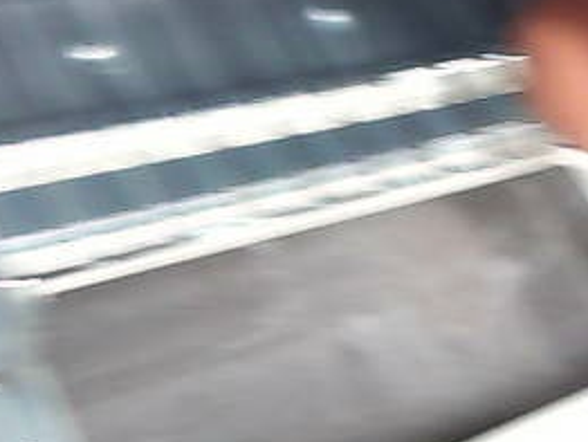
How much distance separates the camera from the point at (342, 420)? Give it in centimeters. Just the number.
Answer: 34.6
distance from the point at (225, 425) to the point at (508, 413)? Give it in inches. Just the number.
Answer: 4.3
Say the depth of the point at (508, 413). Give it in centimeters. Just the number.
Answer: 36.9
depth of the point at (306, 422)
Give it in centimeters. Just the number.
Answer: 34.2
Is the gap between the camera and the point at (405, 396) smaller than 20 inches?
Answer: yes
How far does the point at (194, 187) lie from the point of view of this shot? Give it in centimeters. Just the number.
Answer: 35.5
